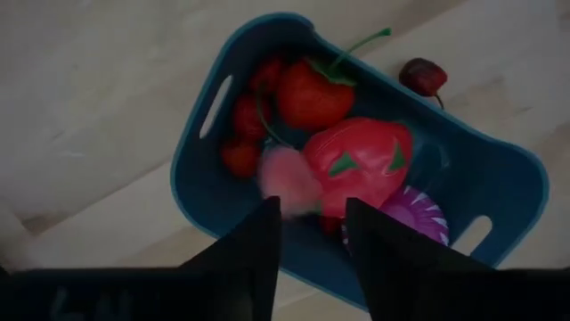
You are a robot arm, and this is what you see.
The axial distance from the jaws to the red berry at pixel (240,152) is six centimetres.
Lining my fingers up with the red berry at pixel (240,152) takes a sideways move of four centimetres to the left.
